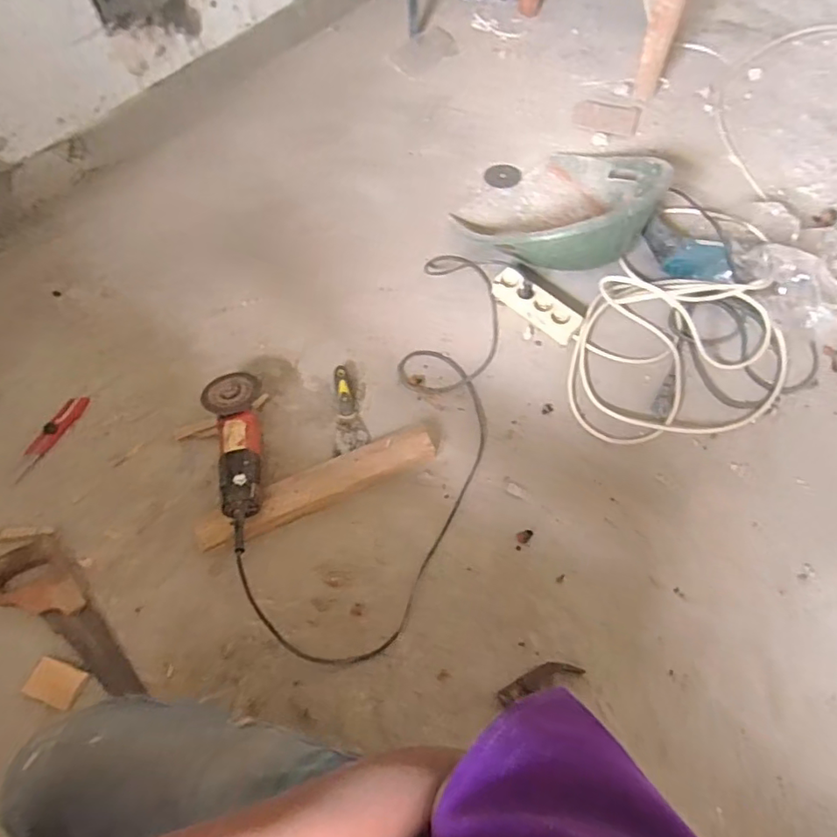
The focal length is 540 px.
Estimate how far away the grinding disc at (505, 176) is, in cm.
131.0
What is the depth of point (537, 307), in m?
1.087
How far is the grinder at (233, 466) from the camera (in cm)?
88.5
